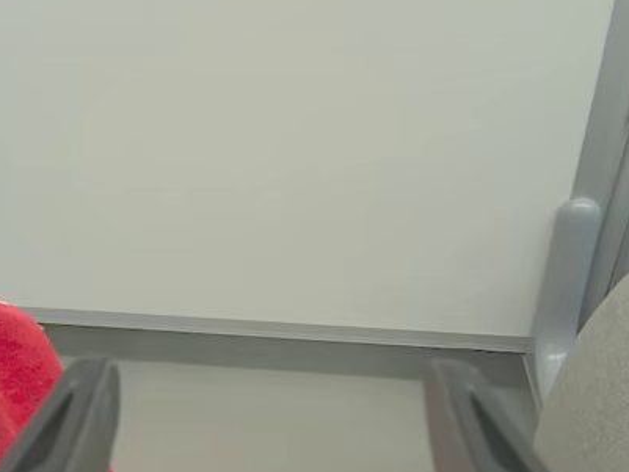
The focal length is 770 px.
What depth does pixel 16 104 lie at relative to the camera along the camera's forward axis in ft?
2.332

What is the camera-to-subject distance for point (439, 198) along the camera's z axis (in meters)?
0.729

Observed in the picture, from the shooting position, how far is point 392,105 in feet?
2.276

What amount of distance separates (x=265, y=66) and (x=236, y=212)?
0.143 meters

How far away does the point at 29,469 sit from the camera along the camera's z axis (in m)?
0.084

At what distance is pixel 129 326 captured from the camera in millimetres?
820

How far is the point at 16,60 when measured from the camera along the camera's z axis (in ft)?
2.272

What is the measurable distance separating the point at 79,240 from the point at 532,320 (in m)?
0.463

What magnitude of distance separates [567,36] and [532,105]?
6.0cm

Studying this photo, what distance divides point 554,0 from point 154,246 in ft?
1.377

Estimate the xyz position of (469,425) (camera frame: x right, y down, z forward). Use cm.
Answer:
(1.9, 2.3, 9.4)

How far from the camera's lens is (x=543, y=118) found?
0.690 meters

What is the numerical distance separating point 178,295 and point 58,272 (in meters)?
0.130

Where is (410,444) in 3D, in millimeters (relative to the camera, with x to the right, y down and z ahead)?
(94, 208, 756)

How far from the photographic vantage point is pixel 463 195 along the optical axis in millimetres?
727

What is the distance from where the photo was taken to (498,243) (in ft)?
2.453

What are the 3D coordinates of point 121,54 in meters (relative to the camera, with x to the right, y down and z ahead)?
(-0.171, -0.159, 0.685)

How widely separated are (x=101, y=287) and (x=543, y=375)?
0.450 metres
